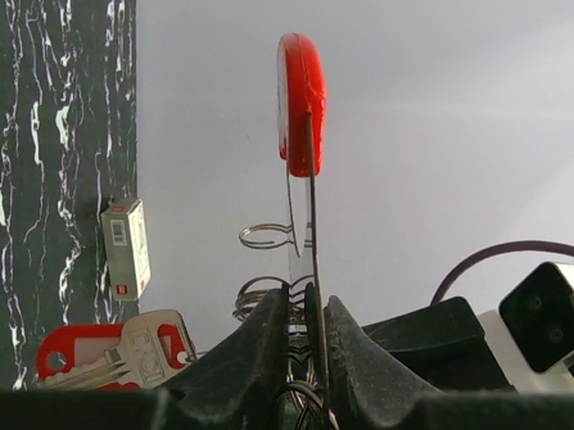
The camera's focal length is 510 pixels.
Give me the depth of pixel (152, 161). Looks like 759 millimeters.
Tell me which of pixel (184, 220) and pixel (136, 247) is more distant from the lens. Pixel (184, 220), I'd say.
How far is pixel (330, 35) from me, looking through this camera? That's 753 millimeters.
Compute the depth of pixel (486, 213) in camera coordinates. Somewhere near 758 millimeters.
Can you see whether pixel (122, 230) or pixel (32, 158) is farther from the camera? Pixel (122, 230), I'd say.
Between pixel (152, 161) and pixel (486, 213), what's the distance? Best guess: 510 millimeters.
